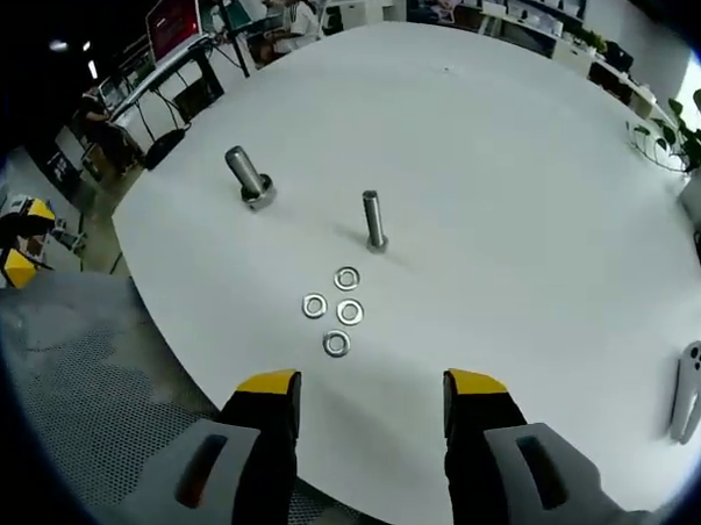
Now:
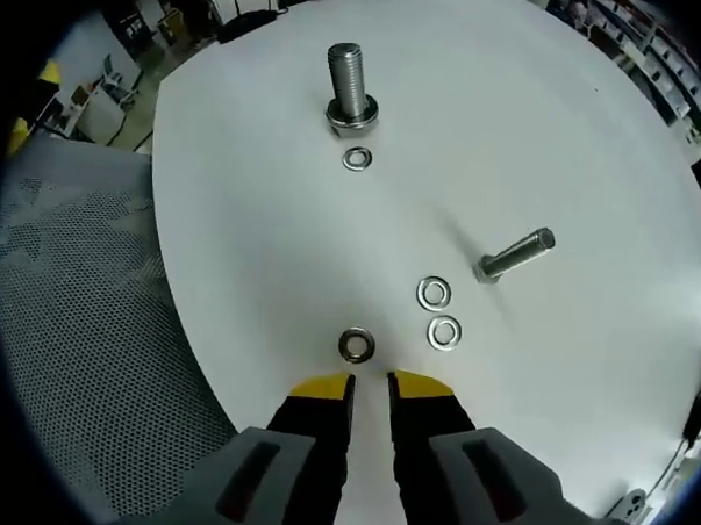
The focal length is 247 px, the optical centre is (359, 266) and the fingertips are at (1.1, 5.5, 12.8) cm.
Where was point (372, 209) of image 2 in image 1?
[288, 244]
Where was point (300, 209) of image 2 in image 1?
[244, 264]
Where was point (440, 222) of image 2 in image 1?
[333, 228]
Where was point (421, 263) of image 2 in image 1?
[330, 262]
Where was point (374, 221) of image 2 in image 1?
[291, 250]
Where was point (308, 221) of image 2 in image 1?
[251, 269]
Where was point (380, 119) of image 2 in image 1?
[276, 186]
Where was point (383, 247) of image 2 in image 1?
[302, 265]
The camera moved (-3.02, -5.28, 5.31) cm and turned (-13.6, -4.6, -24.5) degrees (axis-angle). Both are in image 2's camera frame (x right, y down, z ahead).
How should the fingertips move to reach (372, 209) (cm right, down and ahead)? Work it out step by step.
Match in image 1: (288, 244)
Lens distortion: small
Corrected for the turn = (288, 244) rotated by (13.6, 4.6, 24.5) degrees = (334, 160)
Disparity in y = 160 - 209 = -49 px
Pixels from centre = 160 - 266 = -106 px
Depth = (focal length · move down - pixels from centre · move ahead) / disparity = (247 · (-5.28) - (-106) · 5.31) / (-49) = (-1304.16 - (-562.86)) / (-49) = -741.3 / (-49) = 15.1 cm
Right of the camera = (x - centre x) · depth / focal length = (372 - 359) · 15.1 / 247 = 0.8 cm
Down from the camera = (y - centre y) · depth / focal length = (209 - 266) · 15.1 / 247 = -3.5 cm
From the fingertips = (right, down, depth) - fingertips = (0.8, -3.5, 15.1) - (1.1, 5.5, 12.8) = (-0.3, -9.0, 2.3) cm
Would closing now pinch that exact spot? no
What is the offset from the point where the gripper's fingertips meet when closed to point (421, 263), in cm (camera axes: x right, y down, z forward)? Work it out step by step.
Match in image 1: (330, 262)
Lens distortion: small
Corrected for the turn = (330, 262) rotated by (13.6, 4.6, 24.5) degrees = (366, 196)
Disparity in y = 196 - 263 = -67 px
Pixels from centre = 196 - 266 = -70 px
Depth = (focal length · move down - pixels from centre · move ahead) / disparity = (247 · (-5.28) - (-70) · 5.31) / (-67) = (-1304.16 - (-371.7)) / (-67) = -932.46 / (-67) = 13.9 cm
Right of the camera = (x - centre x) · depth / focal length = (421 - 359) · 13.9 / 247 = 3.5 cm
Down from the camera = (y - centre y) · depth / focal length = (263 - 266) · 13.9 / 247 = -0.2 cm
From the fingertips = (right, down, depth) - fingertips = (3.5, -0.2, 13.9) - (1.1, 5.5, 12.8) = (2.4, -5.7, 1.1) cm
Would closing now pinch that exact spot? no
